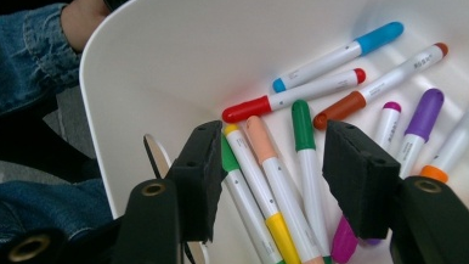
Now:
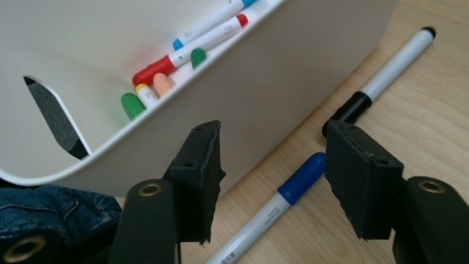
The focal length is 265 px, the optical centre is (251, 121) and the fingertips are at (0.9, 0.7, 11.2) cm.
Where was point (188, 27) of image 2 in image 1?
[295, 68]
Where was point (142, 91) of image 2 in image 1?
[234, 136]
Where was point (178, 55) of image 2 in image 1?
[278, 99]
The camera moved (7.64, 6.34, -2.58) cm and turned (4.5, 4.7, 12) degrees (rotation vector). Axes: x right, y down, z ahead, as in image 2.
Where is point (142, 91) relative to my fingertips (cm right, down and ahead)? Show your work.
Same point in image 1: (234, 136)
Lens distortion: small
Without the rotation = (234, 136) rotated by (-4.5, -4.7, -12) degrees = (218, 163)
Shift in x = 218 − 142 = 76 px
Pixels from centre = 218 − 251 = -33 px
Depth = (focal length × move right − pixels from centre × move ahead) ÷ shift = (265 × 7.64 − (-33) × (-2.58)) ÷ 76 = (2024.6 − 85.14) ÷ 76 = 1939.46 ÷ 76 = 25.5 cm
Right of the camera = (x − centre x) × depth ÷ focal length = (142 − 251) × 25.5 ÷ 265 = -10.5 cm
Down from the camera = (y − centre y) × depth ÷ focal length = (91 − 121) × 25.5 ÷ 265 = -2.9 cm
From the fingertips = (right, down, depth) − fingertips = (-10.5, -2.9, 25.5) − (0.9, 0.7, 11.2) = (-11.4, -3.6, 14.3) cm
Between the fingers? no
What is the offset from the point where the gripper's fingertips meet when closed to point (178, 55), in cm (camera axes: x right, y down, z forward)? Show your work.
Same point in image 1: (278, 99)
Lens distortion: small
Without the rotation = (278, 99) rotated by (-4.5, -4.7, -12) degrees = (253, 117)
Shift in x = 253 − 178 = 75 px
Pixels from centre = 253 − 251 = 2 px
Depth = (focal length × move right − pixels from centre × move ahead) ÷ shift = (265 × 7.64 − 2 × (-2.58)) ÷ 75 = (2024.6 − (-5.16)) ÷ 75 = 2029.76 ÷ 75 = 27.1 cm
Right of the camera = (x − centre x) × depth ÷ focal length = (178 − 251) × 27.1 ÷ 265 = -7.5 cm
Down from the camera = (y − centre y) × depth ÷ focal length = (55 − 121) × 27.1 ÷ 265 = -6.7 cm
From the fingertips = (right, down, depth) − fingertips = (-7.5, -6.7, 27.1) − (0.9, 0.7, 11.2) = (-8.4, -7.4, 15.9) cm
Between the fingers? no
